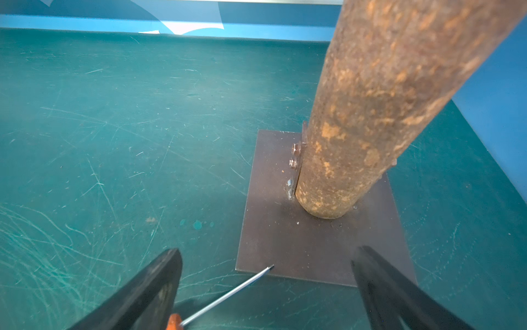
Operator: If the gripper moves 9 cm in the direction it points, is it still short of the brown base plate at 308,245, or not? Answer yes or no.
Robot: No
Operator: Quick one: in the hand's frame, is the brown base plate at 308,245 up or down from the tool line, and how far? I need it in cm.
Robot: down 5.3
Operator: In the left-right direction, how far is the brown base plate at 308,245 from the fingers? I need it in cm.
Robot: right 3.5
